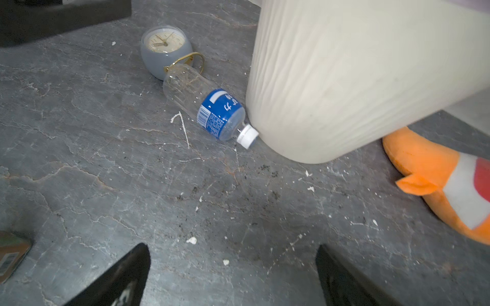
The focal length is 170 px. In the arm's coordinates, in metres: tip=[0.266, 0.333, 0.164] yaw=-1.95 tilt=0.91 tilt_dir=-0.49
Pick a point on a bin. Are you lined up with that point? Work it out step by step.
Bin: pixel (344, 79)
Where the gripper would land if lowered straight down: (216, 243)
Error right in the image ≈ 0.092 m
Error up in the image ≈ 0.115 m
Image right, in the arm's axes = (cos(yaw), sin(yaw)) = (cos(-1.95), sin(-1.95)) = (-0.370, -0.929)
Image up, in the arm's axes = (-sin(yaw), cos(yaw)) = (0.929, -0.370)
Move = error right × image right + error up × image up = 0.092 × (-0.370, -0.929) + 0.115 × (0.929, -0.370) = (0.073, -0.128) m
Target = tip + move = (0.266, 0.333) + (0.073, -0.128) = (0.339, 0.205) m
Distance to move = √(0.073² + (-0.128)²) = 0.147 m
Lined up (within 0.02 m)? 0.147 ≥ 0.02, so no
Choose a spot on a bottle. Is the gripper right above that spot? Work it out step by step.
Bottle: pixel (209, 106)
Where the gripper would land if lowered straight down: (216, 243)
Error right in the image ≈ -0.018 m
Error up in the image ≈ 0.164 m
Image right, in the arm's axes = (cos(yaw), sin(yaw)) = (cos(-1.95), sin(-1.95)) = (-0.370, -0.929)
Image up, in the arm's axes = (-sin(yaw), cos(yaw)) = (0.929, -0.370)
Move = error right × image right + error up × image up = -0.018 × (-0.370, -0.929) + 0.164 × (0.929, -0.370) = (0.159, -0.044) m
Target = tip + move = (0.266, 0.333) + (0.159, -0.044) = (0.425, 0.289) m
Distance to move = √(0.159² + (-0.044)²) = 0.165 m
Lined up (within 0.02 m)? 0.165 ≥ 0.02, so no
